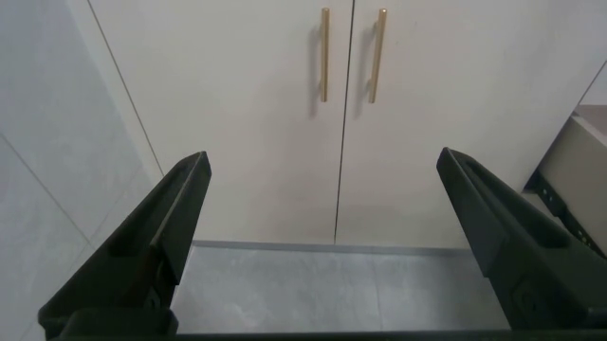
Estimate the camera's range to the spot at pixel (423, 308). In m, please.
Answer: The spot at pixel (423, 308) lies at roughly 0.803 m from the camera.
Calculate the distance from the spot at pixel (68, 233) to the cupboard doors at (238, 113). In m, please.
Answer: The distance from the spot at pixel (68, 233) to the cupboard doors at (238, 113) is 0.336 m.
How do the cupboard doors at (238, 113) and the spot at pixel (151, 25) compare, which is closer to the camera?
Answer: Between the cupboard doors at (238, 113) and the spot at pixel (151, 25), the one more in the foreground is the spot at pixel (151, 25).
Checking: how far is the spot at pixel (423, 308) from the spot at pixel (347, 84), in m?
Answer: distance from the spot at pixel (423, 308) to the spot at pixel (347, 84) is roughly 0.630 m
